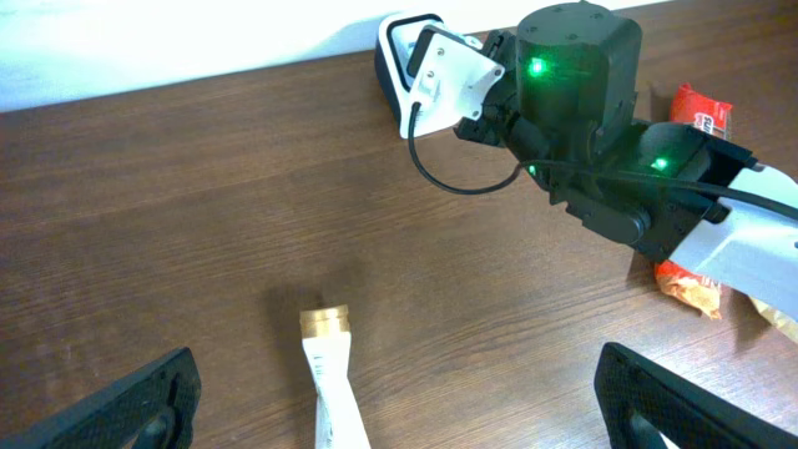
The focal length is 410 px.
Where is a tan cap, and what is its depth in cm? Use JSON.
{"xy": [322, 322], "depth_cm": 38.7}
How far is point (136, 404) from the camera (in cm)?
7.6
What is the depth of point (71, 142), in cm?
45.4
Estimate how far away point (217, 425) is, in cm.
39.6
